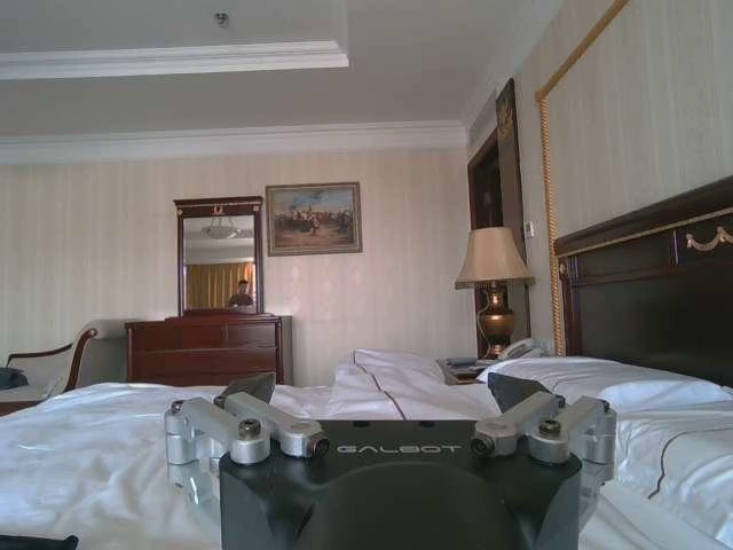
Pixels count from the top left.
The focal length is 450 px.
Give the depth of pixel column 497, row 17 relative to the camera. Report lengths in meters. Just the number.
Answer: 2.51
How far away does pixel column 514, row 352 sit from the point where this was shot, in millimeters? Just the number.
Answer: 2151
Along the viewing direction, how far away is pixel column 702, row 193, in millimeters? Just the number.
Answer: 1174
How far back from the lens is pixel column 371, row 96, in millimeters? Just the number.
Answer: 3360
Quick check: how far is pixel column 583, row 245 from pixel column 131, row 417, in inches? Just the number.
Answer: 67
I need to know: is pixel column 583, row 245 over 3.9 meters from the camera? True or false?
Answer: False.
